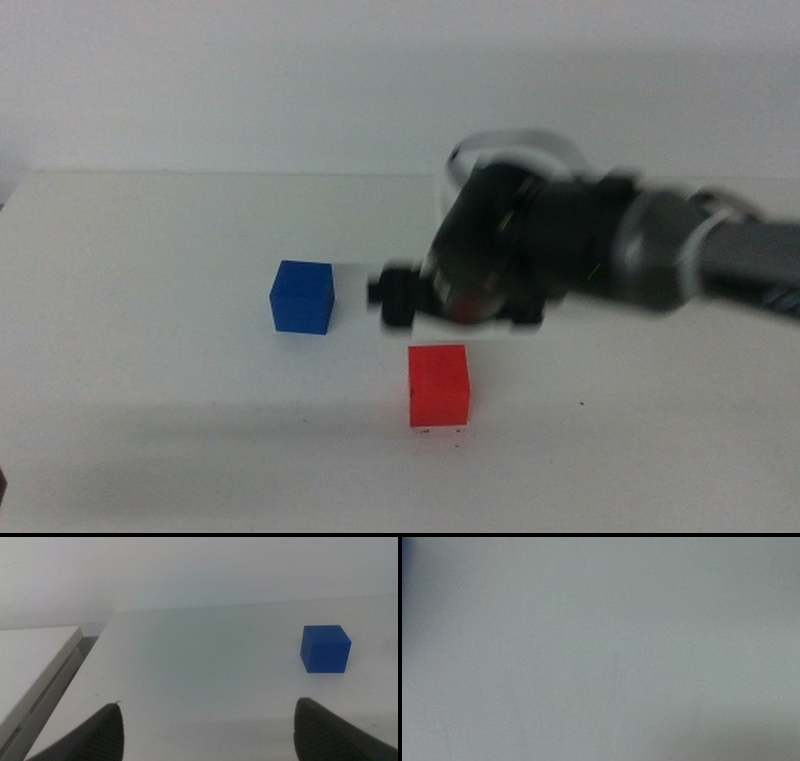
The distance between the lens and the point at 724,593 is 20.7 cm.
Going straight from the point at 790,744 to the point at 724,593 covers 5.3 cm.
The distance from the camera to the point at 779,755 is 19.3 cm.
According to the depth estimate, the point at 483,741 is 20.8 cm from the camera.
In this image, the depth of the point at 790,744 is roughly 19.3 cm.
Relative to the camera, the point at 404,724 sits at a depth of 21.3 cm.
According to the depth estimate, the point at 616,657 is 20.7 cm from the camera.
